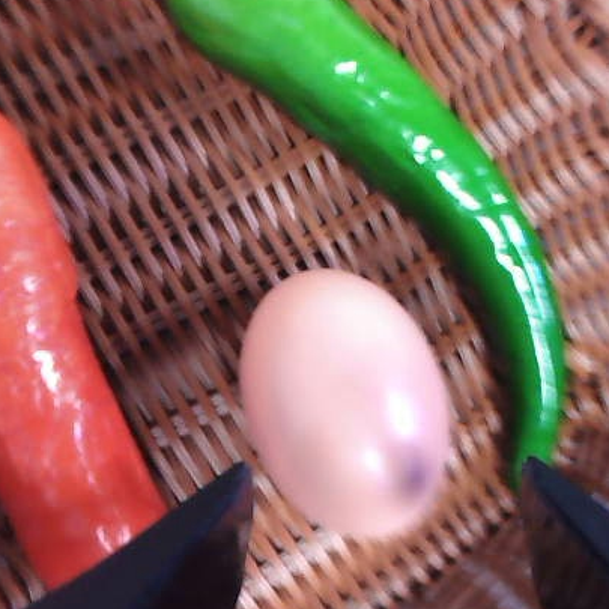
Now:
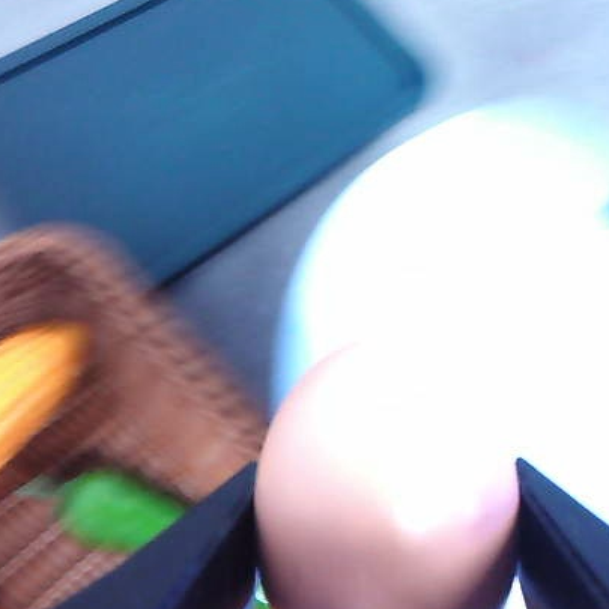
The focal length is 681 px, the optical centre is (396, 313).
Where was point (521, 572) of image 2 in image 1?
on the gripper
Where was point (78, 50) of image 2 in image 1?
out of view
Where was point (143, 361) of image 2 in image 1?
out of view
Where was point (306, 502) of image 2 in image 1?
moved
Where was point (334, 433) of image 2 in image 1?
moved
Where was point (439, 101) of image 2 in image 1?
out of view
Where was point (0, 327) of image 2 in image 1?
out of view
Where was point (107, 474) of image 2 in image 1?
out of view
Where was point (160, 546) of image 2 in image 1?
on the gripper
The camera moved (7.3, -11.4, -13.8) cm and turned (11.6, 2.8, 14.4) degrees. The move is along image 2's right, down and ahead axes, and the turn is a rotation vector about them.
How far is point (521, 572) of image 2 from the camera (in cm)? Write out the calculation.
In image 1: it moves with the camera, so can't triangulate
Estimated depth ≈ 11.5 cm
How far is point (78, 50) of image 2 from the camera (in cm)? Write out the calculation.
In image 1: out of view, so can't triangulate
Estimated depth ≈ 41.2 cm
